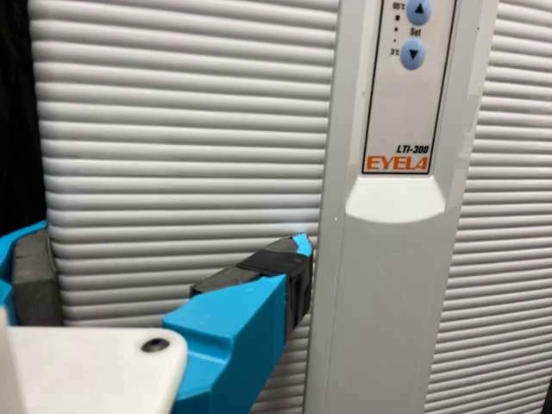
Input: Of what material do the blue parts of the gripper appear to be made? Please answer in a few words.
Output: Rigid plastic
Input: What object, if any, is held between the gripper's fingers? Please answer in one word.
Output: Nothing
Input: Assess if the smooth panel strip @ 379,285 is at a larger distance from the camera than the spot at 195,121. (yes/no)
Output: yes
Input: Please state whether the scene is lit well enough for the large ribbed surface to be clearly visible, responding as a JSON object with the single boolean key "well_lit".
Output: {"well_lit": true}
Input: What's the depth to the spot at 352,147? Say it as you would aloud.
Output: eight inches
Input: what is distance of the spot @ 181,129 to the camera
Say it as you would aloud.
Output: seven inches
